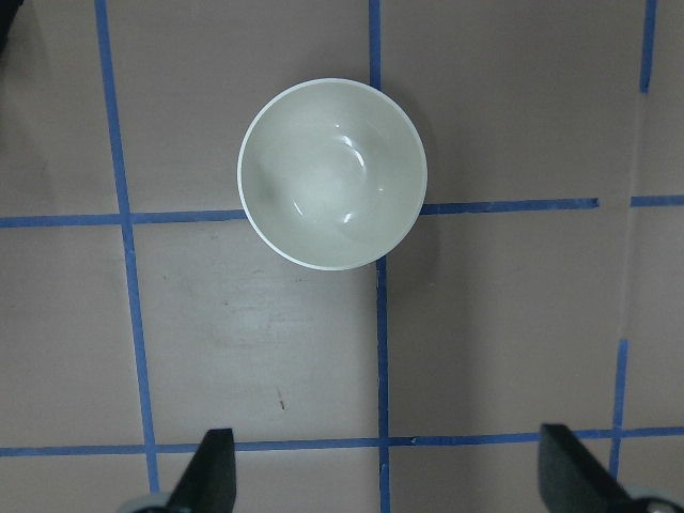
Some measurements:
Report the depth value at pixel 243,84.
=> I'd say 44.7 cm.
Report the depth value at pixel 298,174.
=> I'd say 46.4 cm.
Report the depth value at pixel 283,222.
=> I'd say 44.8 cm.
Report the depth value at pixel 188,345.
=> I'd say 49.1 cm.
